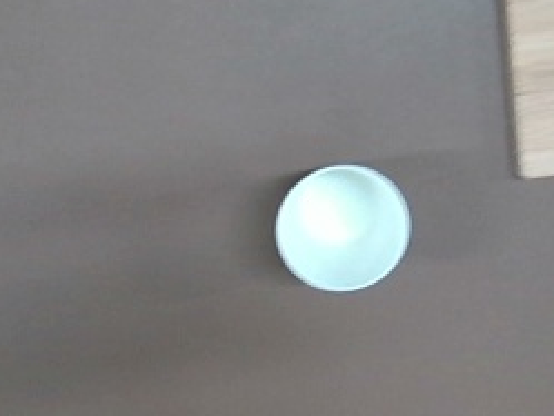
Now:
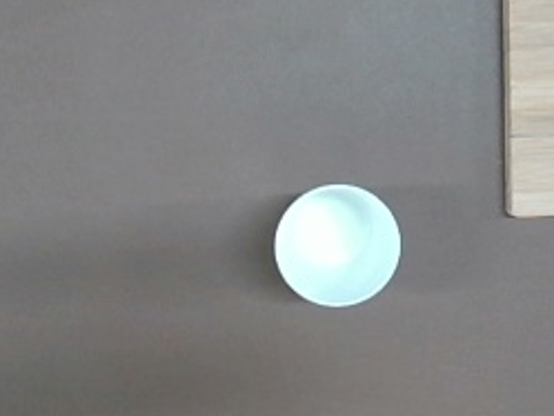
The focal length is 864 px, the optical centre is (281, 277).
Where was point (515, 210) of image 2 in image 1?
[525, 171]
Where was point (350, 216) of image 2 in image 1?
[354, 196]
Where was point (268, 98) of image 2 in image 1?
[259, 76]
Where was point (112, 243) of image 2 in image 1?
[112, 239]
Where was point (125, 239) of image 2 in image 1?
[125, 234]
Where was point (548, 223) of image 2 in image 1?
out of view
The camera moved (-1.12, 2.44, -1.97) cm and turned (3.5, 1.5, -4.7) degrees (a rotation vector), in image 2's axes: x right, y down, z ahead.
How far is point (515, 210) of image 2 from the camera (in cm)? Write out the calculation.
In image 1: (525, 171)
Lens distortion: small
Corrected for the turn = (525, 171) rotated by (-3.5, -1.5, 4.7) degrees = (505, 244)
Disparity in y = 244 − 210 = 34 px
Pixels from centre = 244 − 277 = -33 px
Depth = (focal length × move down − pixels from centre × move ahead) / disparity = (864 × 2.44 − (-33) × (-1.97)) / 34 = (2108.16 − 65.01) / 34 = 2043.15 / 34 = 60.1 cm
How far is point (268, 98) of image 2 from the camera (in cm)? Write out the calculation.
In image 1: (259, 76)
Lens distortion: small
Corrected for the turn = (259, 76) rotated by (-3.5, -1.5, 4.7) degrees = (251, 129)
Disparity in y = 129 − 98 = 31 px
Pixels from centre = 129 − 277 = -148 px
Depth = (focal length × move down − pixels from centre × move ahead) / disparity = (864 × 2.44 − (-148) × (-1.97)) / 31 = (2108.16 − 291.56) / 31 = 1816.6 / 31 = 58.6 cm
